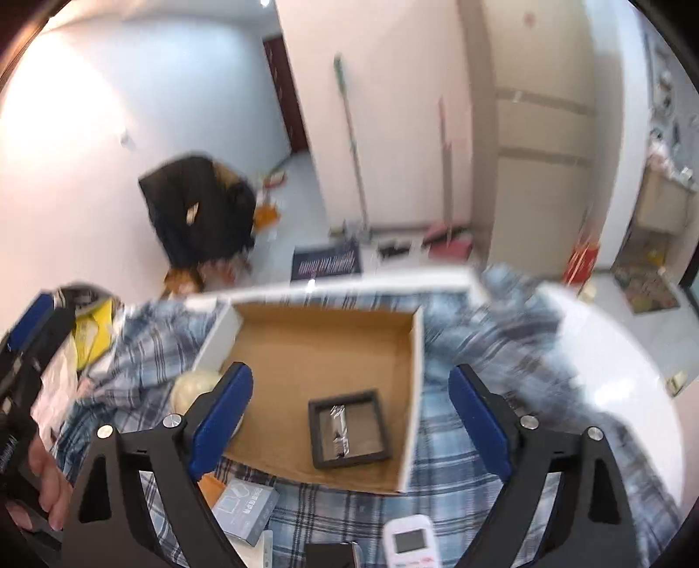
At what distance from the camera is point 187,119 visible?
174.0 cm

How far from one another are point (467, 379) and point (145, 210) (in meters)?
2.170

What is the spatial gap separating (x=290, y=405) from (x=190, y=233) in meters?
1.374

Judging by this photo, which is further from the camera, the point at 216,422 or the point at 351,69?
the point at 351,69

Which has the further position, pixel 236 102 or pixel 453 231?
pixel 236 102

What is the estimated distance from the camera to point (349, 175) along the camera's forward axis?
149.9 centimetres

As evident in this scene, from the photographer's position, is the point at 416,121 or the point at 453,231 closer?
the point at 416,121

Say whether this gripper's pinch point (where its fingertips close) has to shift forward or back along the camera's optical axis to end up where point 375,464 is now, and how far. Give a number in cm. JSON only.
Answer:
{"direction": "forward", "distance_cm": 7.6}

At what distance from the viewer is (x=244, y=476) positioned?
0.206 meters

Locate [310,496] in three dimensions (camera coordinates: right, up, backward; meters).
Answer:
(-0.034, -0.184, -0.189)

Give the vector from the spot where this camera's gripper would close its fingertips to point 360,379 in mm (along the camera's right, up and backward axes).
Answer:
(11, -56, -142)

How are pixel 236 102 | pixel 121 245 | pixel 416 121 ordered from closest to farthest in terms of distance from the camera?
pixel 416 121 < pixel 121 245 < pixel 236 102

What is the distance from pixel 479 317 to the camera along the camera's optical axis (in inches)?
11.12

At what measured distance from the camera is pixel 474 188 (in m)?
1.338

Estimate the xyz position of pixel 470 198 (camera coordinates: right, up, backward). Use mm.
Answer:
(740, 569, -1446)

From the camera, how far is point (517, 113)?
703mm

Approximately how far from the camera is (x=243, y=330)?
0.342 metres

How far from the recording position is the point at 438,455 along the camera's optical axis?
0.202m

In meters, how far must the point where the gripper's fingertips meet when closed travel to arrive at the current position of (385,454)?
0.123

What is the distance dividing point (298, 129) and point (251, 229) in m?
3.025

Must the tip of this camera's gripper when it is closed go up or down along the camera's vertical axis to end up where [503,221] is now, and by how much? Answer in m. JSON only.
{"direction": "up", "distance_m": 0.360}

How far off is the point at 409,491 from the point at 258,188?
312.1 centimetres

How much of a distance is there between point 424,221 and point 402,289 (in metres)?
1.406

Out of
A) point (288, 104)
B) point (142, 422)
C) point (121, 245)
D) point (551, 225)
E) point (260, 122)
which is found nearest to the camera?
point (142, 422)

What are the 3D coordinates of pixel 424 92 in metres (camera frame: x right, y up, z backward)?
(0.400, 1.042, -1.082)

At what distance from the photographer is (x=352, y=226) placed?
1.741 m

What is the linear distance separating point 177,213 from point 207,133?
1.490 metres
